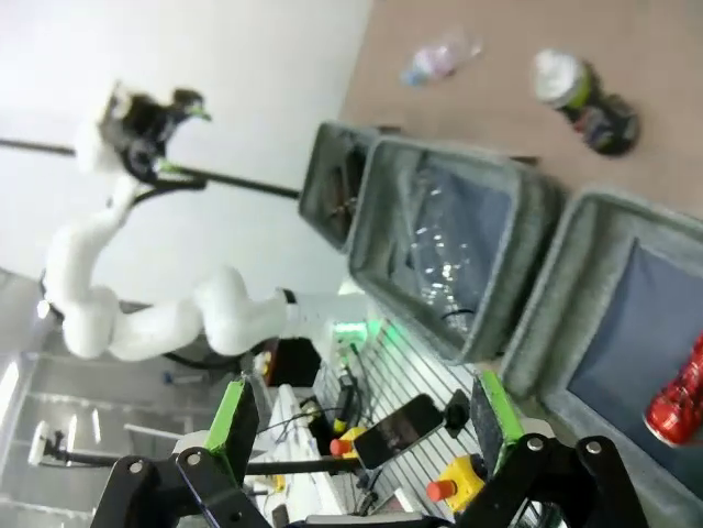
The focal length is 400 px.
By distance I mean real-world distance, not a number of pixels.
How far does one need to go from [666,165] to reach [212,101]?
127.8cm

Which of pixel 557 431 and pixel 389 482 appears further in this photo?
pixel 389 482

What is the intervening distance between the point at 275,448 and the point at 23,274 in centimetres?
138.5

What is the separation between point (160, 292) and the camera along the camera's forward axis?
151.8 cm

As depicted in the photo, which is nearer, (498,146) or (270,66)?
(498,146)

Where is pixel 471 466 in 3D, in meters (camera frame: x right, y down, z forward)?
(0.188, 0.317, 0.580)

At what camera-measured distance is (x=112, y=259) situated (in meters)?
1.356

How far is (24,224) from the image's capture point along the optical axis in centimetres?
117.0

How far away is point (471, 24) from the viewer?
1.814 feet

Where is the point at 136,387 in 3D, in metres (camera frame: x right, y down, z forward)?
(-1.836, 0.962, 2.892)

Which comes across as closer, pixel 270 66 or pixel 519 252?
pixel 519 252

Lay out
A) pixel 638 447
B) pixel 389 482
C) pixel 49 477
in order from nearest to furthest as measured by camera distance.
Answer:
pixel 638 447 < pixel 389 482 < pixel 49 477

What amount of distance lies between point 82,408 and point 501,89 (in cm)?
322.9

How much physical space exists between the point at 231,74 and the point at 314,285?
906 millimetres

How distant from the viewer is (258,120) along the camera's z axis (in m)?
1.266

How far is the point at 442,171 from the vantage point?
0.571 meters

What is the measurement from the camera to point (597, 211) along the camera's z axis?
0.297 m

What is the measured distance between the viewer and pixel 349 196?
0.742 meters

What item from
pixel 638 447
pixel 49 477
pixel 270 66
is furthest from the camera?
pixel 49 477

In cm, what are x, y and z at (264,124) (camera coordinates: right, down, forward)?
(-31.5, -50.3, 127.6)

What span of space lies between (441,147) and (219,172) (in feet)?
3.380

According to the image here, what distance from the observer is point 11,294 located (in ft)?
8.032

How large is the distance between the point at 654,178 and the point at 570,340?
7.05 inches
